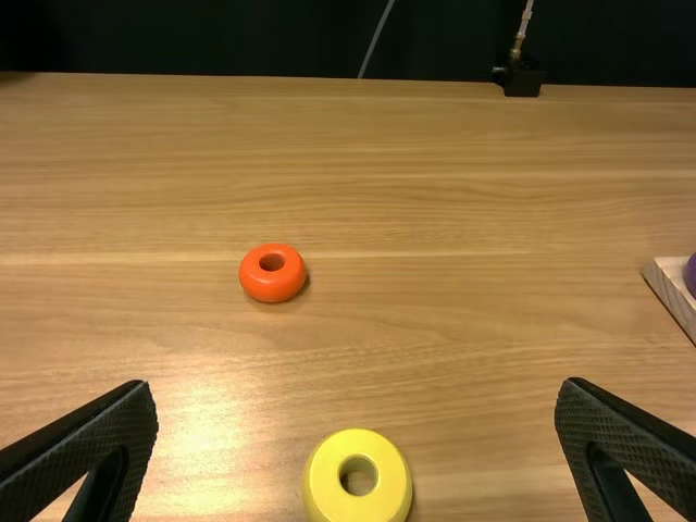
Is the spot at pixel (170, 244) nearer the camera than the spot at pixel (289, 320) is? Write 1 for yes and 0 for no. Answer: 0
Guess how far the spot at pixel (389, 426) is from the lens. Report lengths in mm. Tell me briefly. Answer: Depth: 218 mm.
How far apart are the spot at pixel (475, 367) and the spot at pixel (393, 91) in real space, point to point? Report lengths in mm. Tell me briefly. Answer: Roughly 409 mm in a straight line.
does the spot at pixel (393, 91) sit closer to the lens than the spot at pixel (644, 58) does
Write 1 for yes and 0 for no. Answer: 1
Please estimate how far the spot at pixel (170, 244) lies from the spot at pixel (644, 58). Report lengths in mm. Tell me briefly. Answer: 758 mm
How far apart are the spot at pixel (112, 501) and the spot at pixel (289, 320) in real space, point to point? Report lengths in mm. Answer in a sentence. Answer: It comes to 199 mm.
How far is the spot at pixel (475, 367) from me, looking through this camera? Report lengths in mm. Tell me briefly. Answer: Close to 247 mm.
